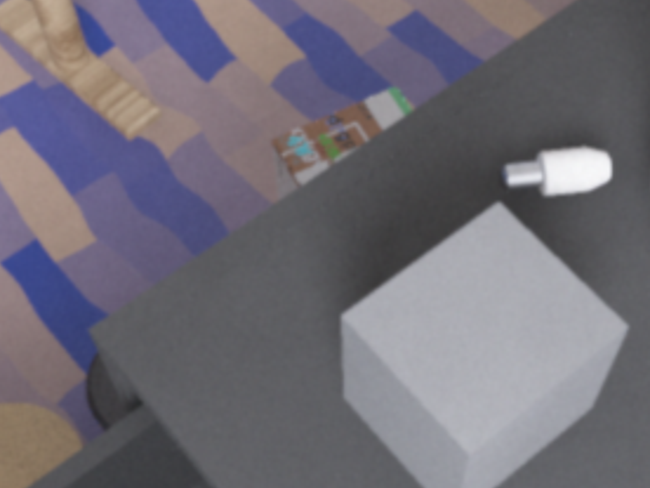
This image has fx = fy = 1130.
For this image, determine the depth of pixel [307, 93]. Around 0.835 m.
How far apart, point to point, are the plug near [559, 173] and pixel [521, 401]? Roughly 0.112 m.
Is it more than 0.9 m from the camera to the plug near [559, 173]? no
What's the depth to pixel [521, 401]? Approximately 0.289 m.
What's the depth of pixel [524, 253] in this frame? The depth is 0.312 m.
